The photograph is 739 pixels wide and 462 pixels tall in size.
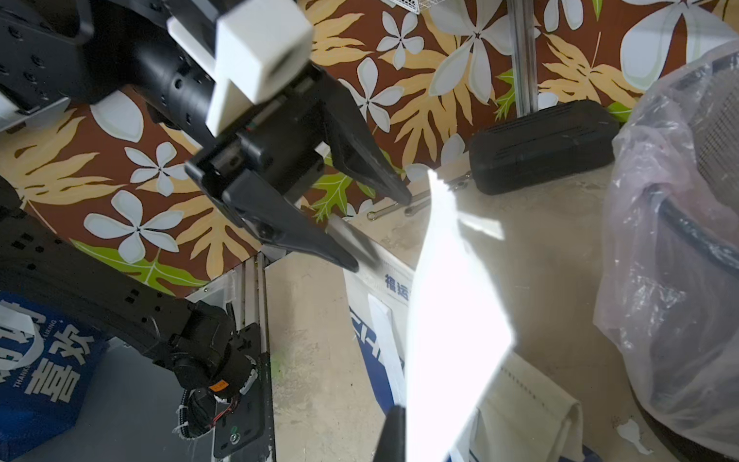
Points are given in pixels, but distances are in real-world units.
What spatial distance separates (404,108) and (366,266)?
1.870 ft

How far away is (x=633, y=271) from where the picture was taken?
0.17 meters

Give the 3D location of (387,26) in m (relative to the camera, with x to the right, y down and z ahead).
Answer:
(0.038, -0.361, 0.629)

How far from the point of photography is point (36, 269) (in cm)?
36.2

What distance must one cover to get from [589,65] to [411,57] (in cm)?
34.5

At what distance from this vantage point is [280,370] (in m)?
0.53

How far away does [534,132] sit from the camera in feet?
1.90

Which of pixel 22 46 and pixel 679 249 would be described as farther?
pixel 22 46

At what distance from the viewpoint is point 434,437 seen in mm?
69

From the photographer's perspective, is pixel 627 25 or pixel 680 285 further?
pixel 627 25

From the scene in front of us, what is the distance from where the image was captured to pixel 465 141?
2.656 ft

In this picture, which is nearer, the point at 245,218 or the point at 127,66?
the point at 245,218

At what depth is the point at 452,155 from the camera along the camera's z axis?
2.696 ft

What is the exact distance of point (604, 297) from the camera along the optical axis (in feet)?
0.75

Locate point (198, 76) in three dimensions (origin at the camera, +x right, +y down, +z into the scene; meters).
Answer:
(-0.106, -0.090, 0.220)

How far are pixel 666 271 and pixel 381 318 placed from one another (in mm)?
171

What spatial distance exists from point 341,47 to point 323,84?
0.47 meters

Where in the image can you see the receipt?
(447,311)
